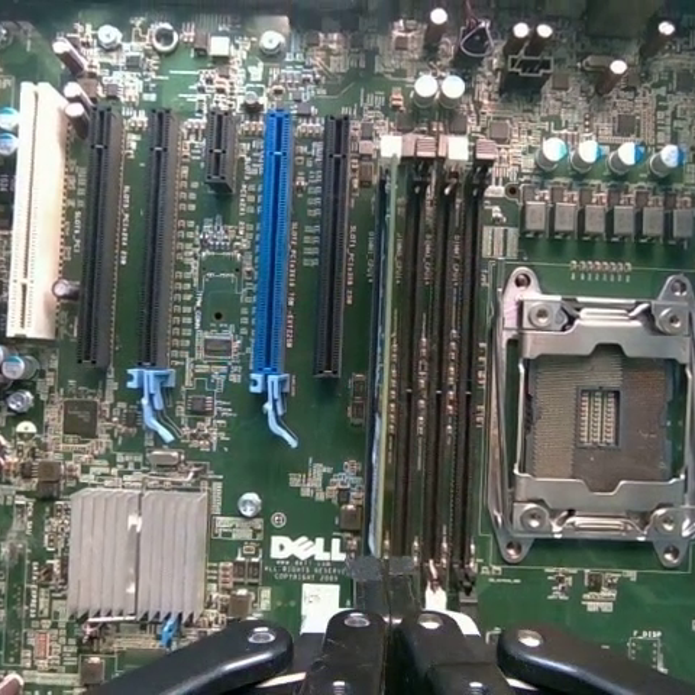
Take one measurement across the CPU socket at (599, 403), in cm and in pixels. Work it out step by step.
Physical size ≈ 8.4 cm
Opposite edges: (597, 539), (602, 299)
Apparent size = √((602 - 597)² + (539 - 299)²) = 240 px
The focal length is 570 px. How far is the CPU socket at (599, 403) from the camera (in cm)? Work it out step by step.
Depth = focal length × physical size / apparent size = 570 × 8.4 / 240 = 19.9 cm
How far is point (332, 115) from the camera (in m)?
0.205
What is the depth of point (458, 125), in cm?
20.4
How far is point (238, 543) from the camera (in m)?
0.200
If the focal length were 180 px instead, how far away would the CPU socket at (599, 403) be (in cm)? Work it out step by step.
Depth = focal length × physical size / apparent size = 180 × 8.4 / 240 = 6.3 cm
